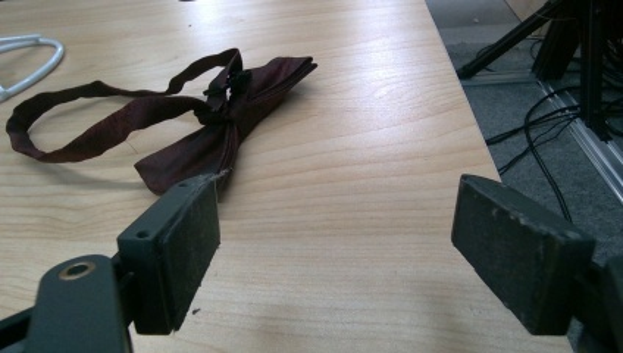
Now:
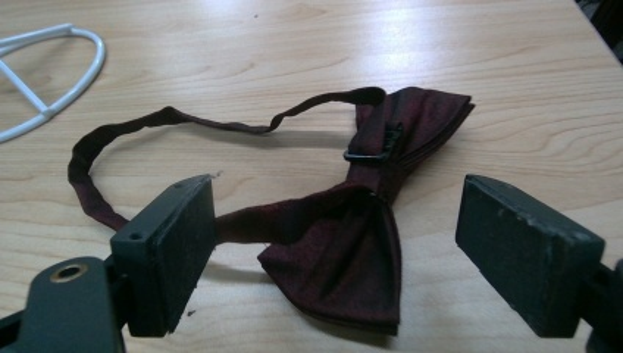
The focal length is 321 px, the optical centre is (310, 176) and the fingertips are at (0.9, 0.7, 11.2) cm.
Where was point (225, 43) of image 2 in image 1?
[160, 44]
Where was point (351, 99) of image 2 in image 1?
[224, 61]
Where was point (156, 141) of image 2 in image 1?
[87, 109]
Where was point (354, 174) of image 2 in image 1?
[209, 102]
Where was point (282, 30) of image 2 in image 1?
[208, 33]
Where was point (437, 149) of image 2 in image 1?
[282, 93]
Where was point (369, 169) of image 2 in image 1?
[218, 98]
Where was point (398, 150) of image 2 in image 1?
[250, 92]
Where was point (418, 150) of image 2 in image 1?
[265, 92]
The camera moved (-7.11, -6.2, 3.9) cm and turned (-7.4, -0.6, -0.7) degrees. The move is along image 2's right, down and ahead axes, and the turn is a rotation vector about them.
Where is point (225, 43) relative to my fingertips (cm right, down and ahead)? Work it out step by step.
Match in image 1: (160, 44)
Lens distortion: small
Without the rotation = (160, 44) rotated by (7.4, 0.6, 0.7) degrees = (156, -9)
Parallax in x = 156 - 225 = -69 px
Pixels from centre = 156 - 310 = -154 px
Depth = (focal length · move right - pixels from centre · move ahead) / parallax = (321 · (-7.11) - (-154) · 3.9) / (-69) = (-2282.31 - (-600.6)) / (-69) = -1681.71 / (-69) = 24.4 cm
Right of the camera = (x - centre x) · depth / focal length = (225 - 310) · 24.4 / 321 = -6.5 cm
Down from the camera = (y - centre y) · depth / focal length = (43 - 176) · 24.4 / 321 = -10.1 cm
From the fingertips = (right, down, depth) - fingertips = (-6.5, -10.1, 24.4) - (0.9, 0.7, 11.2) = (-7.4, -10.8, 13.2) cm
Between the fingers? no
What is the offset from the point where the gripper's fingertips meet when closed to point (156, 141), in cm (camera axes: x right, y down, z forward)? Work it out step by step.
Match in image 1: (87, 109)
Lens distortion: small
Without the rotation = (87, 109) rotated by (7.4, 0.6, 0.7) degrees = (85, 62)
Parallax in y = 62 - 141 = -79 px
Pixels from centre = 62 - 176 = -114 px
Depth = (focal length · move down - pixels from centre · move ahead) / parallax = (321 · (-6.2) - (-114) · 3.9) / (-79) = (-1990.2 - (-444.6)) / (-79) = -1545.6 / (-79) = 19.6 cm
Right of the camera = (x - centre x) · depth / focal length = (156 - 310) · 19.6 / 321 = -9.4 cm
Down from the camera = (y - centre y) · depth / focal length = (141 - 176) · 19.6 / 321 = -2.1 cm
From the fingertips = (right, down, depth) - fingertips = (-9.4, -2.1, 19.6) - (0.9, 0.7, 11.2) = (-10.3, -2.8, 8.4) cm
Between the fingers? no
